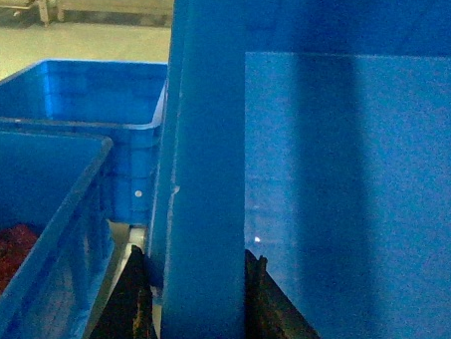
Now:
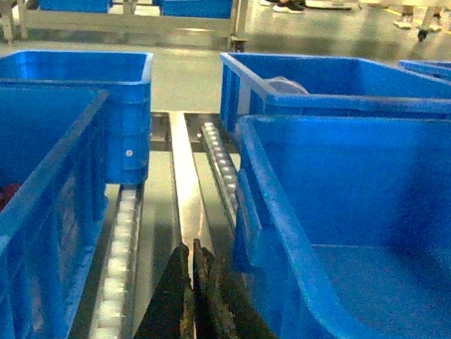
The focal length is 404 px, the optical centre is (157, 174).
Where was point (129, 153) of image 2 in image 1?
[138, 193]
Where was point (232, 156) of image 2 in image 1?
hidden
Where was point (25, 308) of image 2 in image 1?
out of view
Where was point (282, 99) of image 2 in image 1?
hidden
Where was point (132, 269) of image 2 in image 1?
hidden
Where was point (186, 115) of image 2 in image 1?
hidden
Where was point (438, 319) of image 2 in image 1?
out of view
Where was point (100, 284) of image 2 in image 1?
out of view
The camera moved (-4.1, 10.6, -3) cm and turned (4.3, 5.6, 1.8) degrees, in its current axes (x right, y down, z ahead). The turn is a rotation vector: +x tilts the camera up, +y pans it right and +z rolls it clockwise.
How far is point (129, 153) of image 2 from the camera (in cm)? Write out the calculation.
Match in image 1: (138, 193)
Lens distortion: small
Without the rotation = (138, 193) rotated by (-4.3, -5.6, -1.8) degrees = (99, 225)
Disparity in y = 225 − 153 = 72 px
Pixels from centre = 225 − 174 = 51 px
Depth = (focal length × move down − pixels from centre × move ahead) ÷ disparity = (404 × 10.6 − 51 × (-3)) ÷ 72 = (4282.4 − (-153)) ÷ 72 = 4435.4 ÷ 72 = 61.6 cm
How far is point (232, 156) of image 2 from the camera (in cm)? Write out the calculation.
Match in image 1: hidden, so can't triangulate
Depth by eye ≈ 82.4 cm
